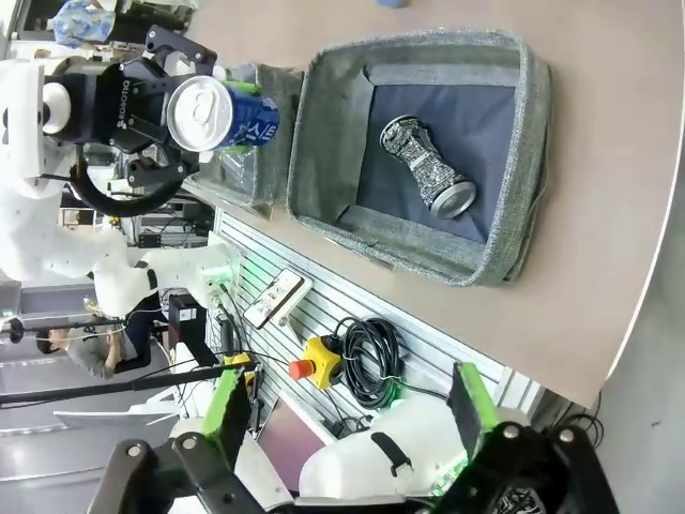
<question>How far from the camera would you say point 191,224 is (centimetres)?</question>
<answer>Point 191,224 sits about 252.4 centimetres away.</answer>
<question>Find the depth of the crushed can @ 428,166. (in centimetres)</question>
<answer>It's roughly 36.9 centimetres from the lens.</answer>
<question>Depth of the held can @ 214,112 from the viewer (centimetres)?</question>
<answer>Roughly 24.3 centimetres.</answer>
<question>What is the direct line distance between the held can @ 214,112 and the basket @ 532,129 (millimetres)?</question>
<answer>Best guess: 239 millimetres.</answer>
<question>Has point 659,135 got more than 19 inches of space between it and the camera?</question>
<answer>No</answer>
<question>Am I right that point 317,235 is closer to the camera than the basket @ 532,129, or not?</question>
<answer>No</answer>
